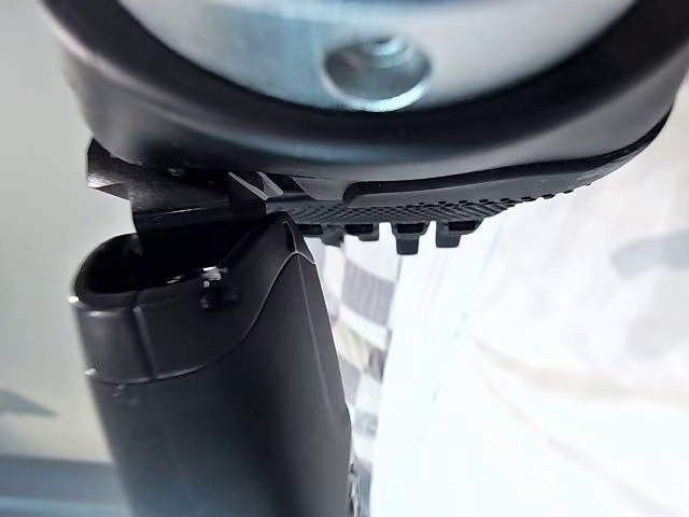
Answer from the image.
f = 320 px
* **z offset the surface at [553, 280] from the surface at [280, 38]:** 7.7 inches
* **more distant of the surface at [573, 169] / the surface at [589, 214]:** the surface at [589, 214]
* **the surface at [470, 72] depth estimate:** 1.9 inches
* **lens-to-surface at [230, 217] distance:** 2.5 inches
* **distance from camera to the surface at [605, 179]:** 7.8 inches
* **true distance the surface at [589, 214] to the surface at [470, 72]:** 8.3 inches
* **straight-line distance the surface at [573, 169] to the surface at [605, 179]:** 7.0 inches
